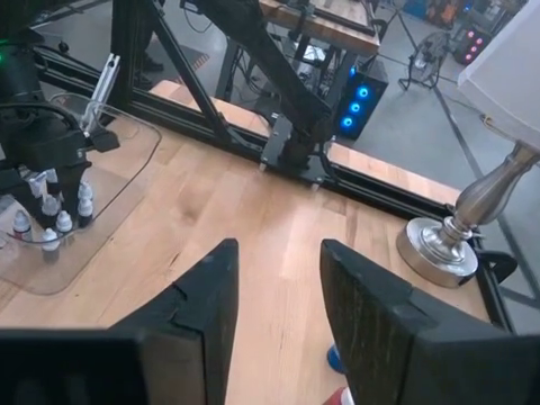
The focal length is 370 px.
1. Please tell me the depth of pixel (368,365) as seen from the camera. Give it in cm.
around 7.7 centimetres
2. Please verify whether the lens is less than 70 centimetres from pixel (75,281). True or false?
true
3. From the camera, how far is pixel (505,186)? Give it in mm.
around 544 millimetres
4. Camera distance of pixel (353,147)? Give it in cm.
around 270.9 centimetres
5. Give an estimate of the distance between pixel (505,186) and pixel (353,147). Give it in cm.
around 221.4 centimetres
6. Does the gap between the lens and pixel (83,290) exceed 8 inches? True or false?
true
